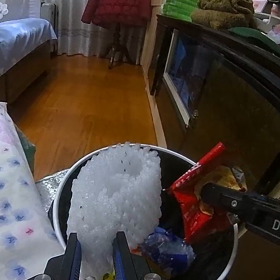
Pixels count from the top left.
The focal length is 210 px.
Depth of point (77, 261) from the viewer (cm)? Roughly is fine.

8 centimeters

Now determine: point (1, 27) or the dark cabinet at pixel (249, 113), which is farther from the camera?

point (1, 27)

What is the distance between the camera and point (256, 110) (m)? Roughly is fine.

0.32 meters

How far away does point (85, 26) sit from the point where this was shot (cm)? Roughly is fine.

203 centimeters

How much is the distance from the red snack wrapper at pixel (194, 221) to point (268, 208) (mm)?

70 millimeters

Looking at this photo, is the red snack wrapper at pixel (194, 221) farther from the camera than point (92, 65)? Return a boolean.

false

